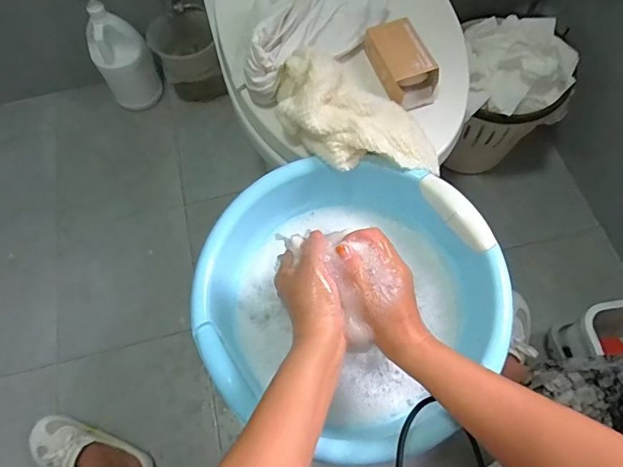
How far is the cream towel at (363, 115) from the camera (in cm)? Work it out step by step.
Edge pixels: (284, 65), (439, 174)
Physical size ≈ 23.6 cm
Size in the image = √((439 − 284)² + (174 − 65)²) = 189 px
Focal length ≈ 440 px
Depth = focal length × physical size / size in the image = 440 × 23.6 / 189 = 54.9 cm
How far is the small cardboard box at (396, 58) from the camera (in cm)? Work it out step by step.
Edge pixels: (381, 24), (426, 104)
Physical size ≈ 12.6 cm
Size in the image = √((426 − 381)² + (104 − 24)²) = 92 px
Depth = focal length × physical size / size in the image = 440 × 12.6 / 92 = 60.3 cm
